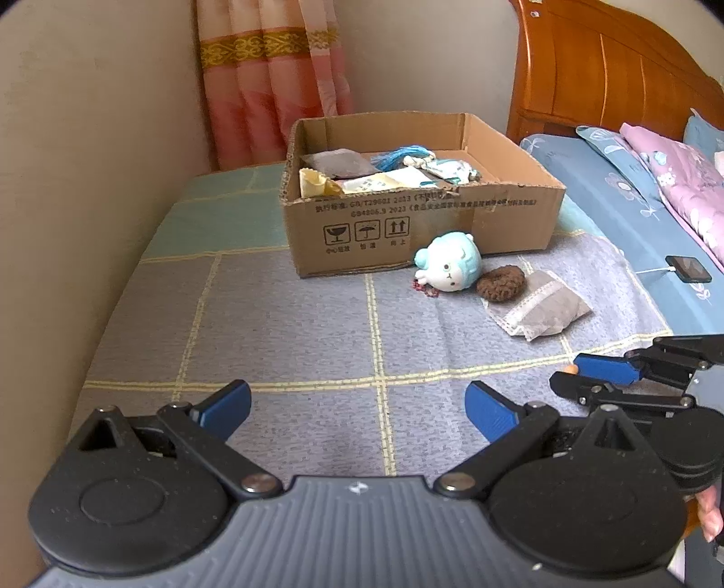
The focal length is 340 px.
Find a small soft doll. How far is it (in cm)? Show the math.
Pixel: (451, 264)
Edges: (418, 267), (480, 257)
Size in pixels = √((480 − 418)² + (267 − 257)²) = 63 px
Real size ≈ 4.9 cm
Depth = focal length × real size / size in pixels = 340 × 4.9 / 63 = 26.4 cm
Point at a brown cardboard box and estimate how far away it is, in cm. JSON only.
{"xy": [509, 211], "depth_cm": 26.3}
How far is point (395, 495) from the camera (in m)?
0.057
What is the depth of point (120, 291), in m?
0.305
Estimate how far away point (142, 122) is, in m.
0.344
